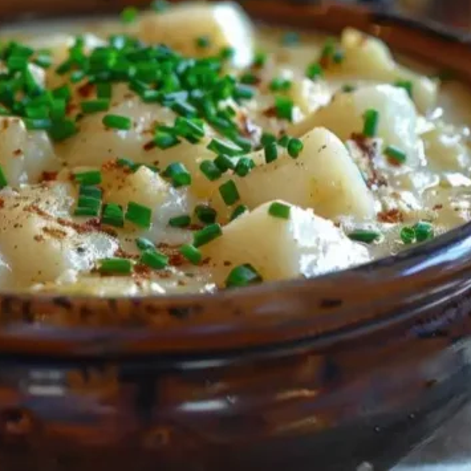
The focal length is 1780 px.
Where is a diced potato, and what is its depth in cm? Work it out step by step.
Pixel: (283, 246)
Edges: (202, 247), (366, 248)
Apparent span = √((366 − 202)² + (248 − 247)²) = 164 px
Physical span ≈ 2.9 cm
Depth = focal length × physical span ÷ apparent span = 1780 × 2.9 ÷ 164 = 31.5 cm
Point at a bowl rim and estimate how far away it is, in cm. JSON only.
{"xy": [114, 316], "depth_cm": 28.3}
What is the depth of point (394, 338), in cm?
30.1
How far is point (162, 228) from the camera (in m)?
0.34
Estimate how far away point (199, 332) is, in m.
0.28
